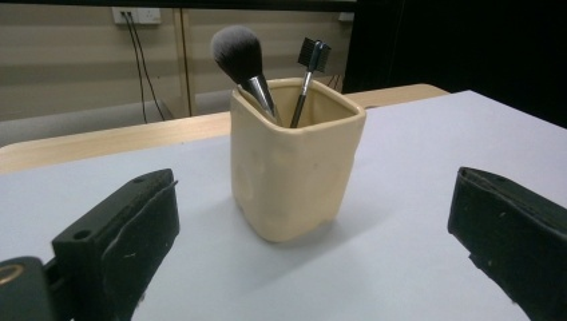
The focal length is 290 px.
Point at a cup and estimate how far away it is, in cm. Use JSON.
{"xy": [290, 162], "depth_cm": 18.5}
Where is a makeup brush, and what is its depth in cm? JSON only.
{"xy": [313, 55], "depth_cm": 24.1}
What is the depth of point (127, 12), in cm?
110.1
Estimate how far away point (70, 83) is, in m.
1.124
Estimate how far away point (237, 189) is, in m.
0.249
